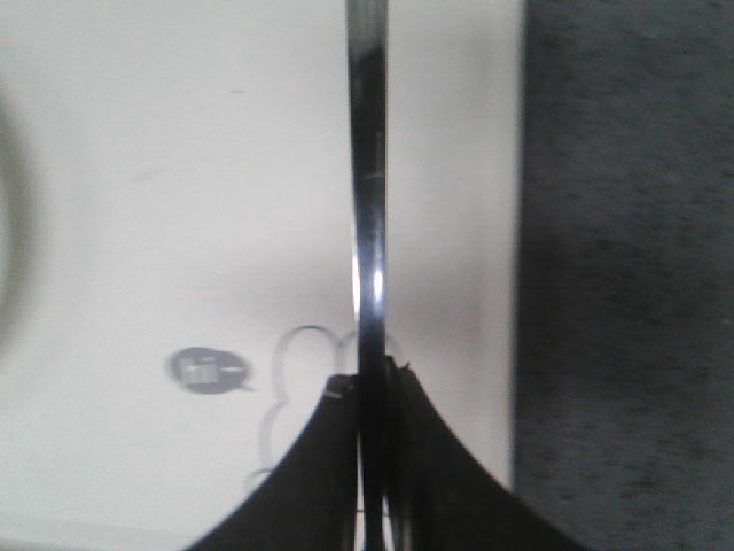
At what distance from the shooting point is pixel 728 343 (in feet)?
0.686

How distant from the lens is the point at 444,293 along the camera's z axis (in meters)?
0.212

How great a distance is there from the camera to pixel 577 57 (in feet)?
0.681

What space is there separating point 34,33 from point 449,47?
15.5 cm

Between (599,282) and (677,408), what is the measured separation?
0.055 metres

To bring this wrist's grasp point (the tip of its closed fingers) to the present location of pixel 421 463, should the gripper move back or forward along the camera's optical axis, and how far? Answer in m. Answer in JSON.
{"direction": "back", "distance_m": 0.037}

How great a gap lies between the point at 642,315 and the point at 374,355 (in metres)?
0.142

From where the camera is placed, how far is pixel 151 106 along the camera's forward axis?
0.702 feet

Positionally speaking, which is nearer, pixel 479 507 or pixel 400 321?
pixel 479 507

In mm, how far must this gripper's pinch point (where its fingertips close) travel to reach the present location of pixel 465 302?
103

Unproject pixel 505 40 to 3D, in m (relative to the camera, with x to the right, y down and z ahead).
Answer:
(0.051, -0.079, 0.203)

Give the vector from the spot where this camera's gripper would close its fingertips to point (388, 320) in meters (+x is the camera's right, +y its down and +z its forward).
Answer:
(0.006, -0.010, 0.097)

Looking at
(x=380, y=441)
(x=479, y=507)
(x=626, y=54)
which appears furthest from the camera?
(x=626, y=54)

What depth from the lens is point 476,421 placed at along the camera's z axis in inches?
8.42

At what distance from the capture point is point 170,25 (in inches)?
8.35

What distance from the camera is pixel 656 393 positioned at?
0.693ft

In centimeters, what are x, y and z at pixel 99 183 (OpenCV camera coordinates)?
(-10.0, -3.0, 21.6)

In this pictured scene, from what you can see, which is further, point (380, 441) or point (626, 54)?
point (626, 54)

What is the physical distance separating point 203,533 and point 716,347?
20.6cm

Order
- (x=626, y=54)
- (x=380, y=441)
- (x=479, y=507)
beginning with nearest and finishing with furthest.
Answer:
(x=479, y=507)
(x=380, y=441)
(x=626, y=54)

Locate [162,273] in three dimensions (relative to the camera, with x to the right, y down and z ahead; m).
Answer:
(-0.077, 0.004, 0.217)

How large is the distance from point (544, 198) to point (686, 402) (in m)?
0.092

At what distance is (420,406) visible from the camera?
0.096m

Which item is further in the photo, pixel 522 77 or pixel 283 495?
pixel 522 77

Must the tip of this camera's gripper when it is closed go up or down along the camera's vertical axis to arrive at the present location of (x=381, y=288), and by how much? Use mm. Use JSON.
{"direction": "up", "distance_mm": 27}

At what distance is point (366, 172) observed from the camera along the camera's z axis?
0.091m

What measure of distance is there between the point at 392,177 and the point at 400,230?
0.065 ft
